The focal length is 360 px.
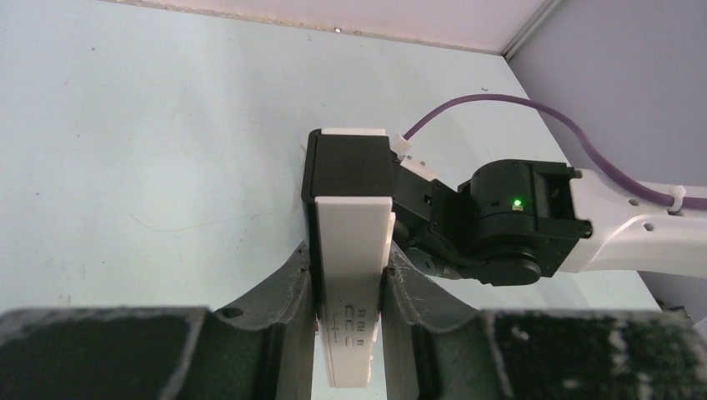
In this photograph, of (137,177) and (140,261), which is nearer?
(140,261)

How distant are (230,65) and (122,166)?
0.25m

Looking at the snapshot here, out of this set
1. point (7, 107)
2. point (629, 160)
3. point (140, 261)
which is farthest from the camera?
point (629, 160)

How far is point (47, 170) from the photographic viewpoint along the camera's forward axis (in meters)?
0.41

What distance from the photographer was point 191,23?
1.975 ft

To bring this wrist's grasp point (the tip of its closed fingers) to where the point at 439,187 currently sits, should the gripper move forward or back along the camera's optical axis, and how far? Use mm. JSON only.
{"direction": "forward", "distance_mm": 142}

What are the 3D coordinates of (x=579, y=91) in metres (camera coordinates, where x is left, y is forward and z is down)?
(-0.538, 0.858, -0.263)

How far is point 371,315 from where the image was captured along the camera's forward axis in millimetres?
125

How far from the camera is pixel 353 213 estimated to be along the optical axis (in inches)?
3.41

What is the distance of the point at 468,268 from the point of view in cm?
26.4

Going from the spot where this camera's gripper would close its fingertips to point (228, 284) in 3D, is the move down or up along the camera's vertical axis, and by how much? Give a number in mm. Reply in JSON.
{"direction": "down", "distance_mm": 80}

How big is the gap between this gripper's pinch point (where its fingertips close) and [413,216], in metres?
0.12

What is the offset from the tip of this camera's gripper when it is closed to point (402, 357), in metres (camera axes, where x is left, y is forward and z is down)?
(-0.011, -0.075, 0.013)

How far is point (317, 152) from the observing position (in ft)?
0.31

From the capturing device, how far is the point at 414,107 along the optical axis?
0.71 meters

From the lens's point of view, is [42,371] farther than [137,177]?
No

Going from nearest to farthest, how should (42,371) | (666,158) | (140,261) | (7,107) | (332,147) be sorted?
(42,371) → (332,147) → (140,261) → (7,107) → (666,158)

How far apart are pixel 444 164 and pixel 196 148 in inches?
16.60

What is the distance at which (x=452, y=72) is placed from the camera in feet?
2.73

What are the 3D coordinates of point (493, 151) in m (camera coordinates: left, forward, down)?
(-0.286, 0.742, -0.102)

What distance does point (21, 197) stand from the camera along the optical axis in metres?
0.38

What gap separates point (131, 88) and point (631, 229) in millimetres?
587

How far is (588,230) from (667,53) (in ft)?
2.42

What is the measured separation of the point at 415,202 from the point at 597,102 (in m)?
0.79

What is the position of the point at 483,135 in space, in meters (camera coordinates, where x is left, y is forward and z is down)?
(-0.270, 0.756, -0.137)

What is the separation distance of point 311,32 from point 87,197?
19.53 inches

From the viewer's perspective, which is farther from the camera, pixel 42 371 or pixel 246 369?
pixel 246 369
